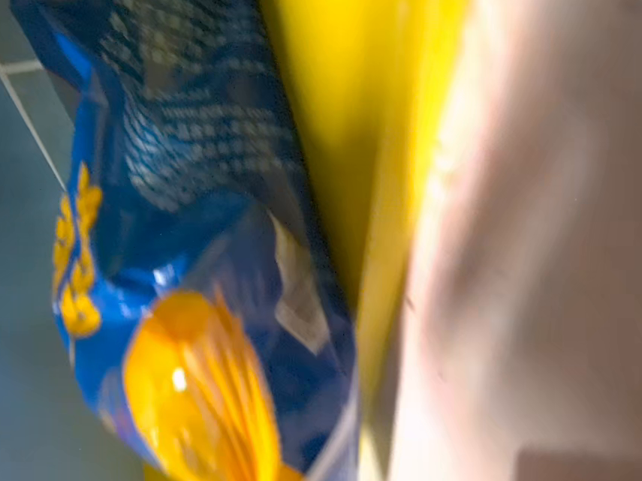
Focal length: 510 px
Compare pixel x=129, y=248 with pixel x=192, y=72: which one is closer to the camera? Pixel x=129, y=248.
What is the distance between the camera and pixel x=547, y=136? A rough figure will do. 6 centimeters.
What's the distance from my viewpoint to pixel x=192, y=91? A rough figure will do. 13 centimeters.
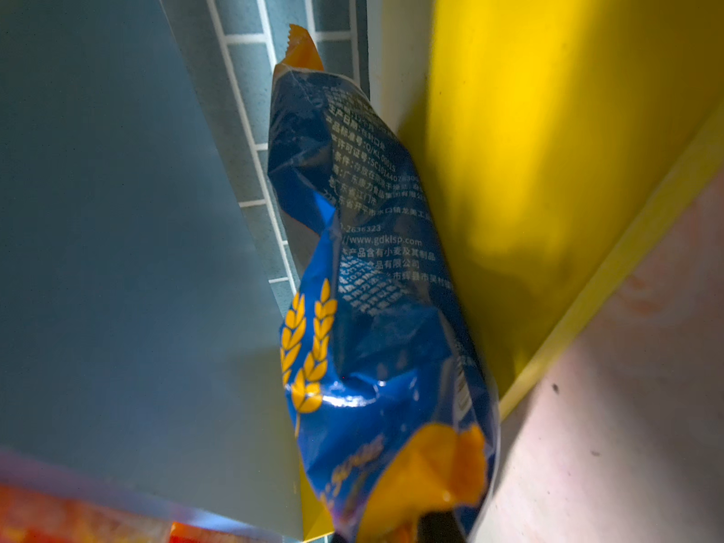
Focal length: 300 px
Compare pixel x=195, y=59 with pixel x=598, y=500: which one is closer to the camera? Pixel x=598, y=500.
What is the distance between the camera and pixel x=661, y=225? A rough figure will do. 6 centimeters.
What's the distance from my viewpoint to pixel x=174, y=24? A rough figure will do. 29 centimeters.
